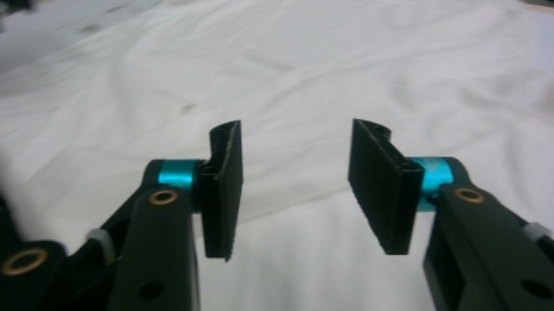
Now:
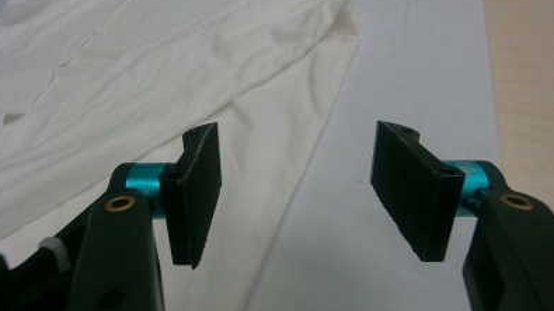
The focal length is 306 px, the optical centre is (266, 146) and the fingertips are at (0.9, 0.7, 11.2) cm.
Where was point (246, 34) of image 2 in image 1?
[428, 85]
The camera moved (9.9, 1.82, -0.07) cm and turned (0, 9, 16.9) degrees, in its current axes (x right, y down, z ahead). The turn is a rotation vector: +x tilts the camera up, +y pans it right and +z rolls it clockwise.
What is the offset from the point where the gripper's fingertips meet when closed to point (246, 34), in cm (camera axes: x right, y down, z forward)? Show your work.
In image 1: (428, 85)
Lens distortion: small
Corrected for the turn = (428, 85) rotated by (0, -9, -16.9) degrees = (349, 54)
Parallax in x = 349 - 246 = 103 px
Pixels from centre = 349 - 266 = 83 px
Depth = (focal length × move right - pixels from centre × move ahead) / parallax = (306 × 9.9 - 83 × (-0.07)) / 103 = (3029.4 - (-5.81)) / 103 = 3035.21 / 103 = 29.5 cm
Right of the camera = (x - centre x) × depth / focal length = (246 - 266) × 29.5 / 306 = -1.9 cm
Down from the camera = (y - centre y) × depth / focal length = (34 - 146) × 29.5 / 306 = -10.8 cm
Offset = (right, down, depth) - fingertips = (-1.9, -10.8, 29.5) - (0.9, 0.7, 11.2) = (-2.8, -11.5, 18.3) cm
Is that point where the fingertips would close? no
